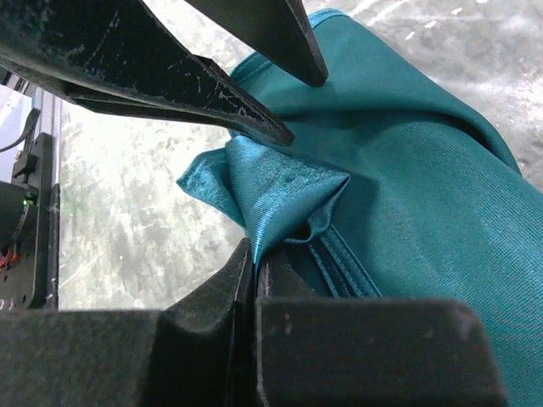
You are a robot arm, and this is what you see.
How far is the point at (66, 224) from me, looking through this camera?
around 31.4 centimeters

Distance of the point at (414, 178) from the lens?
around 12.9 centimeters

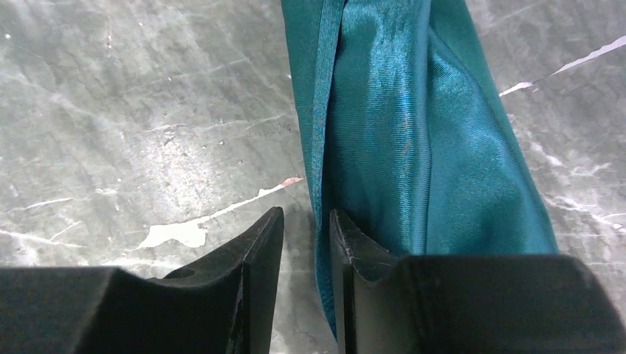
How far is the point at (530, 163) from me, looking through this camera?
around 16.1 centimeters

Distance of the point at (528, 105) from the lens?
around 16.1 centimeters

